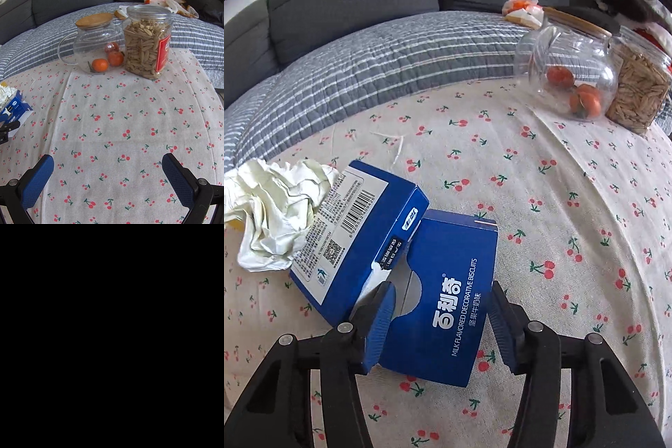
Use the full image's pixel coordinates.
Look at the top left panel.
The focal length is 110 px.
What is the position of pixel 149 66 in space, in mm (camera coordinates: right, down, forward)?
(75, -92, 238)

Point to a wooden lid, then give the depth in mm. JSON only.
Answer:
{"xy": [93, 20], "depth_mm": 210}

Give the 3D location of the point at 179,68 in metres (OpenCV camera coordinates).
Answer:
(0.169, -0.110, 0.268)

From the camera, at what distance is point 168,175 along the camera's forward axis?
89 mm

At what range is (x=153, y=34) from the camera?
175 millimetres

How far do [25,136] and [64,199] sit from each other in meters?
0.167

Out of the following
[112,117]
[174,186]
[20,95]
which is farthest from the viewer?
[20,95]

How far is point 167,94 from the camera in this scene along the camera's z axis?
0.232 meters

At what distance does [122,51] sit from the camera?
0.266 metres

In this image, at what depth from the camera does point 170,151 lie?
0.176m

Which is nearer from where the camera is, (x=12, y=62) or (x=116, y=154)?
(x=116, y=154)

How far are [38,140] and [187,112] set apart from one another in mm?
297

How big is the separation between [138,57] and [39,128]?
258 mm

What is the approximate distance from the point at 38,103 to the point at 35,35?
502 millimetres

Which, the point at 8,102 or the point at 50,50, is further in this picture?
the point at 50,50

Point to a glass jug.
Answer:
(94, 50)

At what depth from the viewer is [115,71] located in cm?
28.8

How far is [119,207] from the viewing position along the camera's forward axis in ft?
0.470

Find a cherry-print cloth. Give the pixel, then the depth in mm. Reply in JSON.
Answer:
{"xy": [108, 121], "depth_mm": 223}

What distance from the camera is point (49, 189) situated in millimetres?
163
